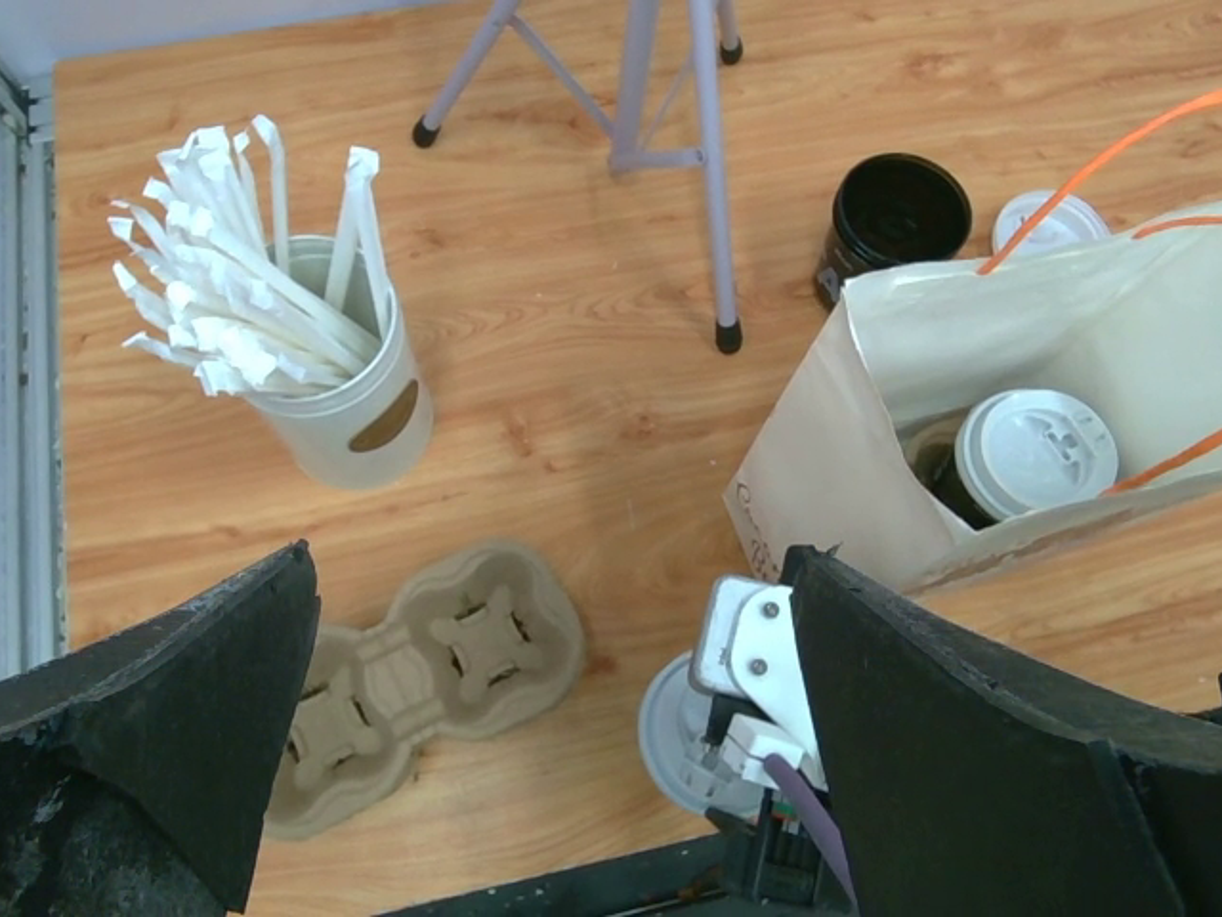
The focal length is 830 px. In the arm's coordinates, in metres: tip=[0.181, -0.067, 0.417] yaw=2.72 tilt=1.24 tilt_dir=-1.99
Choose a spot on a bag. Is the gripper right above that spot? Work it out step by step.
Bag: pixel (1180, 319)
Where the gripper would land: (556, 704)
Gap right in the picture ≈ 0.314 m
Gap up in the picture ≈ 0.180 m
Picture right, in the arm's axes = (cos(yaw), sin(yaw)) = (cos(2.72), sin(2.72)) = (-0.912, 0.409)
Picture up, in the arm's axes = (-sin(yaw), cos(yaw)) = (-0.409, -0.912)
Move = gap right × picture right + gap up × picture up = 0.314 × (-0.912, 0.409) + 0.180 × (-0.409, -0.912) = (-0.360, -0.036) m
New position = tip + move = (0.181, -0.067) + (-0.360, -0.036) = (-0.179, -0.103) m
Length of the move = √((-0.360)² + (-0.036)²) = 0.362 m
Lined up (within 0.02 m)? 0.362 ≥ 0.02, so no
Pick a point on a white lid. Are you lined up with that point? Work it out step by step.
White lid: pixel (1033, 453)
Where the gripper would land: (556, 704)
Gap right in the picture ≈ 0.275 m
Gap up in the picture ≈ 0.139 m
Picture right, in the arm's axes = (cos(yaw), sin(yaw)) = (cos(2.72), sin(2.72)) = (-0.912, 0.409)
Picture up, in the arm's axes = (-sin(yaw), cos(yaw)) = (-0.409, -0.912)
Move = gap right × picture right + gap up × picture up = 0.275 × (-0.912, 0.409) + 0.139 × (-0.409, -0.912) = (-0.308, -0.014) m
New position = tip + move = (0.181, -0.067) + (-0.308, -0.014) = (-0.127, -0.081) m
Length of the move = √((-0.308)² + (-0.014)²) = 0.308 m
Lined up (within 0.02 m)? 0.308 ≥ 0.02, so no
